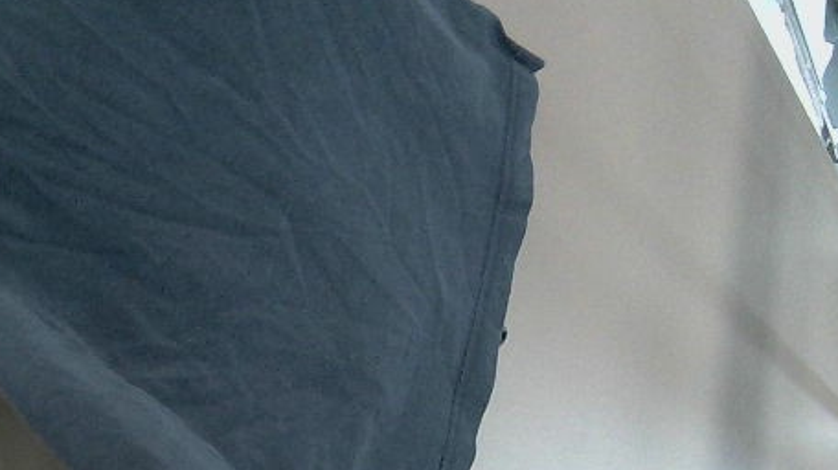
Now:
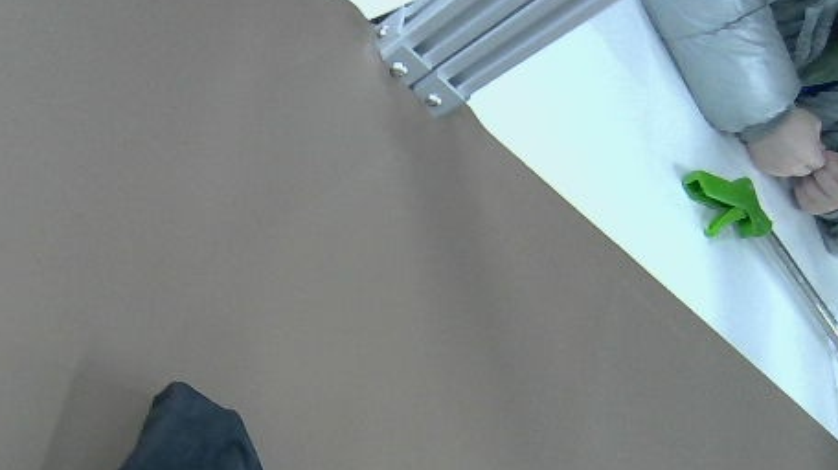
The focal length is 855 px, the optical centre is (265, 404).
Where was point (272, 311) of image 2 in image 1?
out of view
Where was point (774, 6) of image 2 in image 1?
out of view
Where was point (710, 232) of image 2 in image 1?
out of view
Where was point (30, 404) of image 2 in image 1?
out of view
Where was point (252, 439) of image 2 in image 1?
out of view
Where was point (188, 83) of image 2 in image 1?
out of view
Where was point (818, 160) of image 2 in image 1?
out of view
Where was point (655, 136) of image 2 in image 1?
out of view
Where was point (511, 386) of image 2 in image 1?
out of view
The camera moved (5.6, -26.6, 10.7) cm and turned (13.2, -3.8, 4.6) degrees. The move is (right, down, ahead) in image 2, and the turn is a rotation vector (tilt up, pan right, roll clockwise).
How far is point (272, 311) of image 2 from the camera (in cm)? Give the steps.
Match in image 1: out of view, so can't triangulate
Estimated depth: about 43.6 cm
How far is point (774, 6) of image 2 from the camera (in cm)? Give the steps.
Match in image 1: out of view, so can't triangulate
Estimated depth: about 114.2 cm
